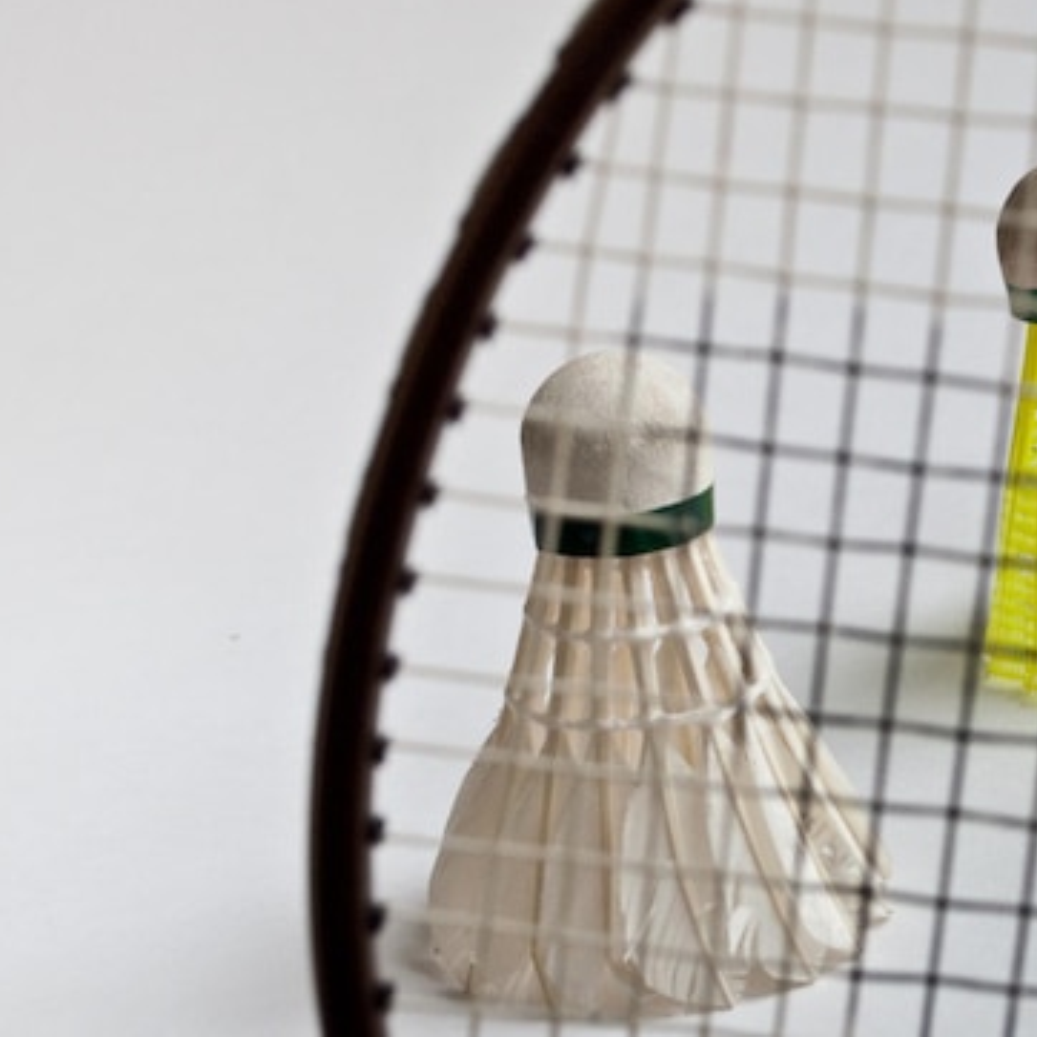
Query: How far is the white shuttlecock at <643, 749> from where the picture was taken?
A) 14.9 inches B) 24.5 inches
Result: B
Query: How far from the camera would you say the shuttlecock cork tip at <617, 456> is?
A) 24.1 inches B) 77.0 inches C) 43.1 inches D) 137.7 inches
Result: A
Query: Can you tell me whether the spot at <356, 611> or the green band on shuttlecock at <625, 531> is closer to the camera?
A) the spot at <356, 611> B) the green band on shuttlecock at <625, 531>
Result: A
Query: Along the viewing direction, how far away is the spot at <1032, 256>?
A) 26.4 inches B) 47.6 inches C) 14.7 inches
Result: A
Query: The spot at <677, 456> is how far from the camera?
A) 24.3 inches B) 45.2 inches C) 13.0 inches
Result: A
